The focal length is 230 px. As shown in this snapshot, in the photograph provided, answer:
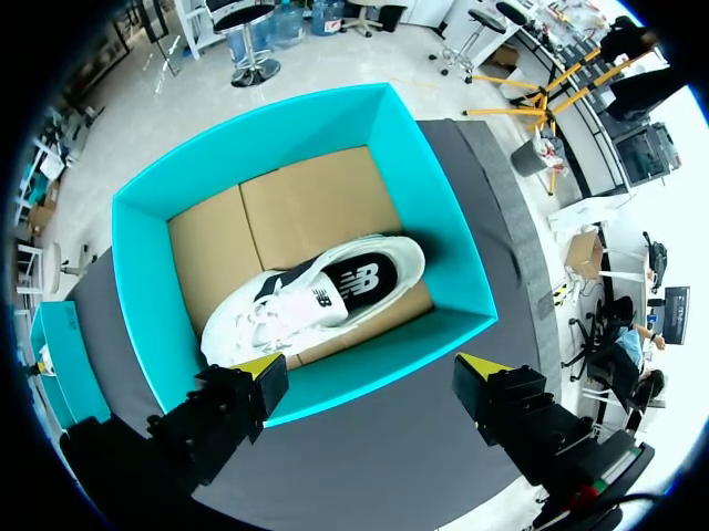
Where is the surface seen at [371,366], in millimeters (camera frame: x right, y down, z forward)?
(-1, 95, 220)

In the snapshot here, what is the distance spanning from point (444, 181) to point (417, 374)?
28.0cm

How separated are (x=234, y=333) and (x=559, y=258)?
81.31 inches

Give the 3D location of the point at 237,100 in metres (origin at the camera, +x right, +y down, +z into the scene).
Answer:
(-0.891, -1.142, 1.028)

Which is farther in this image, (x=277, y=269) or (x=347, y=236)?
(x=347, y=236)

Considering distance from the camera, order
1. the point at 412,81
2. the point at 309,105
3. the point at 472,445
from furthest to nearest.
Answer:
the point at 412,81, the point at 472,445, the point at 309,105

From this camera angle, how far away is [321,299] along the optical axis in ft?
0.730

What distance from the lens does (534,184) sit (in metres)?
1.424

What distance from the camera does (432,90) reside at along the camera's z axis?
1309mm

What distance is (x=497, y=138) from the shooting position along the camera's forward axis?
53.91 inches

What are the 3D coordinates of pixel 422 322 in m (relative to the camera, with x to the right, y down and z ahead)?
(0.067, 0.067, 0.302)

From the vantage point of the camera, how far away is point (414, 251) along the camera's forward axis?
0.216 meters

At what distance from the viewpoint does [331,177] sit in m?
0.322

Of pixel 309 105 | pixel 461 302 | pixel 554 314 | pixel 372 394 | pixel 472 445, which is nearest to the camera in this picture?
pixel 309 105

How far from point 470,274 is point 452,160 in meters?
0.259

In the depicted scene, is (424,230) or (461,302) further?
(424,230)

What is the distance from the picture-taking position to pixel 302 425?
0.966ft

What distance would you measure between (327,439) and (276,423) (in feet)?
0.635

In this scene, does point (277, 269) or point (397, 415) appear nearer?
point (277, 269)

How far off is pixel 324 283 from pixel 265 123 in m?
0.191

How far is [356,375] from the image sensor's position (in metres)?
0.211

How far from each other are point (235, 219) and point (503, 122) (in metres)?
2.066

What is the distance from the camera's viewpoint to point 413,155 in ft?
0.773
